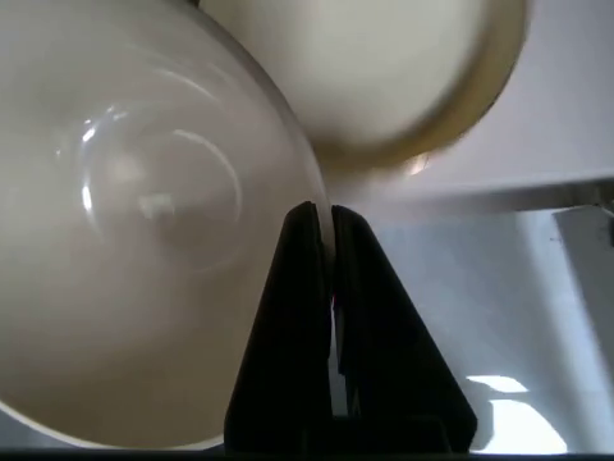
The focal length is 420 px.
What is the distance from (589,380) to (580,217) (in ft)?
0.916

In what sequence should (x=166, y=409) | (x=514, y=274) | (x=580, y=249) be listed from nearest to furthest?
(x=166, y=409) < (x=580, y=249) < (x=514, y=274)

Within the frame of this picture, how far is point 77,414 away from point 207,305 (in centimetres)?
6.2

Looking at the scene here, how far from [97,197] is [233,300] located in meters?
0.079

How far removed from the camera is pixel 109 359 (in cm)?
17.1

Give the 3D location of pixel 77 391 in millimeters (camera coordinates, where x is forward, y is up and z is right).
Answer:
(159, -63, -90)

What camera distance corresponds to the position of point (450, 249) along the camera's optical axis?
579mm

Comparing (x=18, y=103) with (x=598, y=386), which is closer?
(x=18, y=103)

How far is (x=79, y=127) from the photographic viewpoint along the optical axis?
0.175 m

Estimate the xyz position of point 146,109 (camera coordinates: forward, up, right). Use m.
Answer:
(0.170, 0.050, -0.066)

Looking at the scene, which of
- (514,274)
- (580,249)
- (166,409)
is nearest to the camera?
(166,409)

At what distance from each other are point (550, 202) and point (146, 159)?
0.407 meters

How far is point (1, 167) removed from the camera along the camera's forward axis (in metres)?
0.169

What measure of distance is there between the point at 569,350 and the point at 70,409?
0.591m

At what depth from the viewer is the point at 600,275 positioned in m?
0.389

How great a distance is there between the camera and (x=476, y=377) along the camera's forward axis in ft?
1.875

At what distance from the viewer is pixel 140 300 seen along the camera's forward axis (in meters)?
0.183

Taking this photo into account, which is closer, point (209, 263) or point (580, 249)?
point (209, 263)

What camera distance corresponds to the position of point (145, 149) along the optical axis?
179mm

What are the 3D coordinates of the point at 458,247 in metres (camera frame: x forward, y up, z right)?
(0.578, -0.023, 0.206)

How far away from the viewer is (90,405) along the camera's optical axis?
0.157 meters

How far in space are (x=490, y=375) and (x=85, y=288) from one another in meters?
0.544

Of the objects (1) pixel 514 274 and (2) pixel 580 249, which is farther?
(1) pixel 514 274
